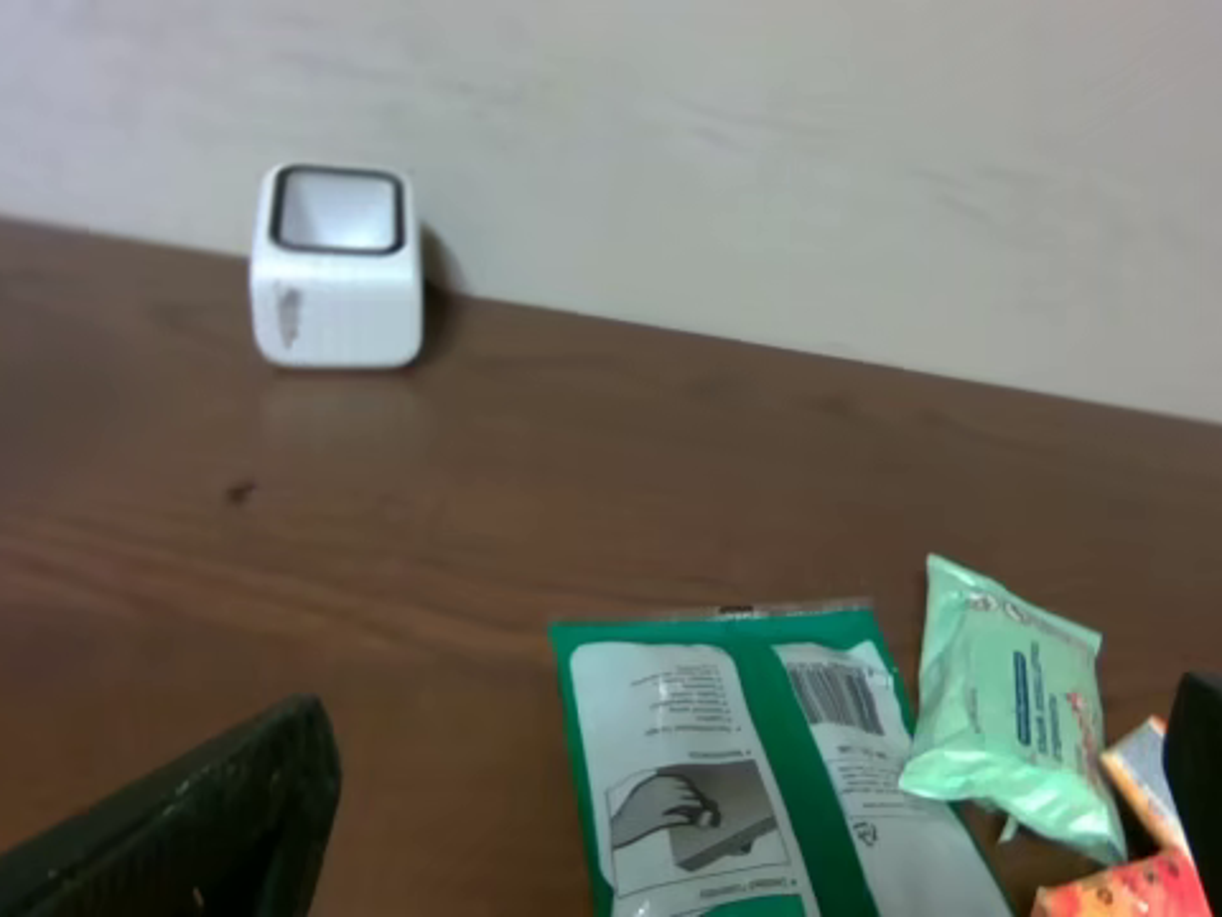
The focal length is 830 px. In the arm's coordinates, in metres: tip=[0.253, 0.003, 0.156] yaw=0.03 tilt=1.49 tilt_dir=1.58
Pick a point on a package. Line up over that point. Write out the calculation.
Package: at (1009, 729)
Where the gripper would land: below the picture
Offset right in the picture ≈ 0.115 m
Offset up in the picture ≈ 0.134 m
Picture right, in the arm's axes = (cos(yaw), sin(yaw)) = (cos(0.03), sin(0.03)) = (1.000, 0.030)
Picture up, in the arm's axes = (-sin(yaw), cos(yaw)) = (-0.030, 1.000)
Move = offset right × picture right + offset up × picture up = 0.115 × (1.000, 0.030) + 0.134 × (-0.030, 1.000) = (0.111, 0.137) m
Goal = tip + move = (0.253, 0.003) + (0.111, 0.137) = (0.364, 0.140) m
Distance to move = √(0.111² + 0.137²) = 0.176 m
Lined up already (within 0.02 m)? 0.176 ≥ 0.02, so no
